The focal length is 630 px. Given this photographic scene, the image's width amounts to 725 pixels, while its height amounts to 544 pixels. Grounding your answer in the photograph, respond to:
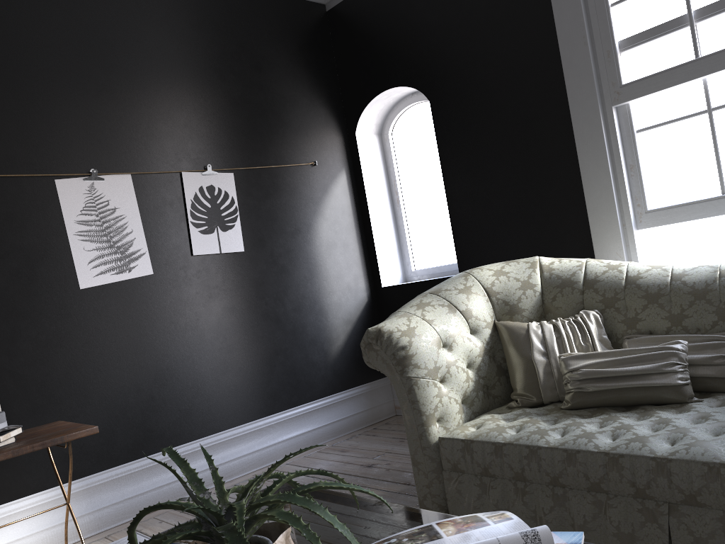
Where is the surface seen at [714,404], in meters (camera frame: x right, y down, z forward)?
(1.40, 0.48, 2.51)

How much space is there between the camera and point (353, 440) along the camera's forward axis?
468 cm

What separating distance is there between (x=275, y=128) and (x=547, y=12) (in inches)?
82.5

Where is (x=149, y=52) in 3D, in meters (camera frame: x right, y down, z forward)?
(-1.42, -1.55, 4.18)

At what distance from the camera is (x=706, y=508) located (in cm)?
201

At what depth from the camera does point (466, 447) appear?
2.69m

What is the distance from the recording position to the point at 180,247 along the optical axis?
4177 millimetres

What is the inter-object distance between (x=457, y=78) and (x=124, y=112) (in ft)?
7.44

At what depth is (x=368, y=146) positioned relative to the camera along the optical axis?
5.35 meters

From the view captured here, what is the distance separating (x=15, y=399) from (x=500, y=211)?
126 inches

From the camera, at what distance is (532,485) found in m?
2.48

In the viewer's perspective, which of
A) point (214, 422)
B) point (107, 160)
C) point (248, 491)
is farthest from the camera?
point (214, 422)

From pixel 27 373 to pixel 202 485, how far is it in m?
2.81

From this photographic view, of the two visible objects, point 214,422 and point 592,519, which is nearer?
point 592,519

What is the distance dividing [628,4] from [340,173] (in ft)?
8.16

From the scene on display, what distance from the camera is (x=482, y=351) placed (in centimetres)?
316

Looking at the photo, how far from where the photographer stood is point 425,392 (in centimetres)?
287

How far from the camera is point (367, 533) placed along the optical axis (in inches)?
59.6

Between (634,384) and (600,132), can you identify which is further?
(600,132)

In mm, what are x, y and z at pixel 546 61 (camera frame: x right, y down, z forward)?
(1157, -1405, 3953)

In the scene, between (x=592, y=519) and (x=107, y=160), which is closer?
(x=592, y=519)

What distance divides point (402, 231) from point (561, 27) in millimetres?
2182

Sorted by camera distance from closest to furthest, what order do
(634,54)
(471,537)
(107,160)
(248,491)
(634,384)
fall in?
(248,491), (471,537), (634,384), (634,54), (107,160)
